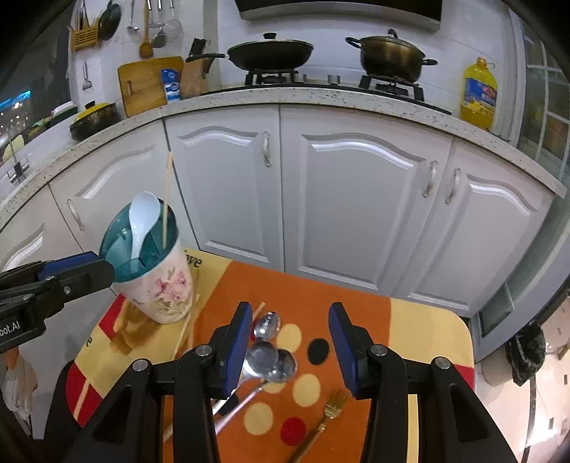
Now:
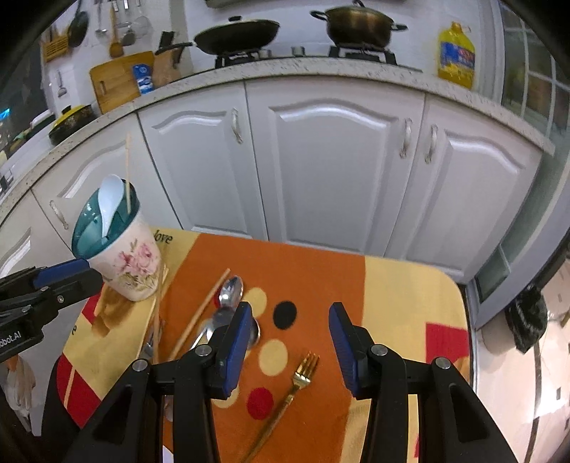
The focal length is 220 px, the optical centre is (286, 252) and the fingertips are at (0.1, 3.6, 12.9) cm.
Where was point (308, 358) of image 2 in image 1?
[339, 391]
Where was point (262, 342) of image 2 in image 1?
[297, 376]
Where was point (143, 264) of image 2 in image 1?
[177, 290]
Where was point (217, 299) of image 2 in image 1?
[252, 333]
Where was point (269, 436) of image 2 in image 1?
[300, 460]
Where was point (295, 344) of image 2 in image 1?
[327, 379]
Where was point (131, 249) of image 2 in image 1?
[168, 277]
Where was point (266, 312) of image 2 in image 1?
[301, 348]
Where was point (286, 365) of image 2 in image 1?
[318, 397]
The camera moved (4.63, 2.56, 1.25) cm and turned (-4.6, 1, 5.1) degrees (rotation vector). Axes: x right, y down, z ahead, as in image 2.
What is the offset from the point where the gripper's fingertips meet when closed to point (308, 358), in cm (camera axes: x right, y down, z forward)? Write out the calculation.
Same point in image 1: (339, 391)
Lens distortion: too large to triangulate
Estimated depth: about 20.8 cm
Right of the camera: about 2.2 cm
Down from the camera: about 10.9 cm
From the fingertips = (right, down, depth) - fingertips = (2.2, 10.9, 20.8) - (0.1, 3.6, 12.9) = (2.1, 7.3, 7.9) cm
Between the fingers? no
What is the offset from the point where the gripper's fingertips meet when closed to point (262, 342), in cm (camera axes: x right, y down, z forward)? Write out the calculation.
Same point in image 1: (297, 376)
Lens distortion: too large to triangulate
Estimated depth: about 22.5 cm
Right of the camera: about -2.7 cm
Down from the camera: about 9.8 cm
From the fingertips = (right, down, depth) - fingertips = (-2.7, 9.8, 22.5) - (0.1, 3.6, 12.9) = (-2.8, 6.2, 9.6) cm
Between the fingers? no
